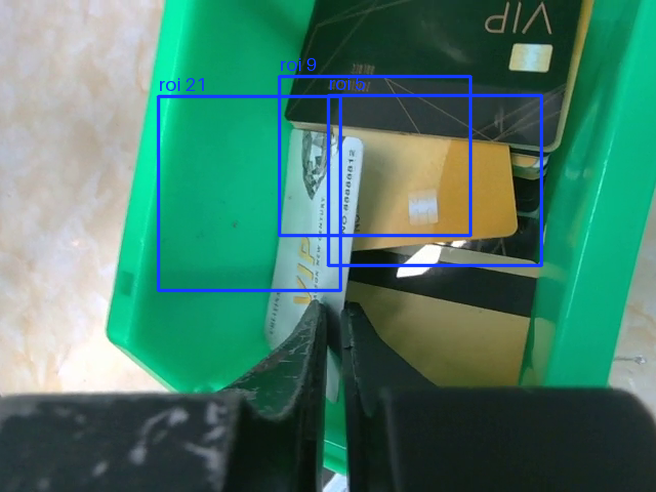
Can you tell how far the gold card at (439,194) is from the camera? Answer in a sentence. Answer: The camera is 0.131 meters from the gold card at (439,194).
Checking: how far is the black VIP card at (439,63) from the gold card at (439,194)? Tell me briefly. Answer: Roughly 0.041 meters.
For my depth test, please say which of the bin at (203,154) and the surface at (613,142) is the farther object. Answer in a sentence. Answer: The bin at (203,154) is deeper.
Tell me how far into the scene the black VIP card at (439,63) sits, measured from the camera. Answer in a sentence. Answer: It's 0.135 meters away.
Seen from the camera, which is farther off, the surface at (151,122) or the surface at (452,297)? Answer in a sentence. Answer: I'd go with the surface at (452,297).
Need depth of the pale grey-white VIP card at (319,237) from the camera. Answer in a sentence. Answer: The camera is 0.145 meters from the pale grey-white VIP card at (319,237).
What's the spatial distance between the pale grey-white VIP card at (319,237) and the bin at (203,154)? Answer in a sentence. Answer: That's roughly 0.043 meters.
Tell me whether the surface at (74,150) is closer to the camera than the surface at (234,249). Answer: No
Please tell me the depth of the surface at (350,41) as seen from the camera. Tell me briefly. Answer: Somewhere near 0.147 meters.
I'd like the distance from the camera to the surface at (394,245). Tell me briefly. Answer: 0.135 meters or so.
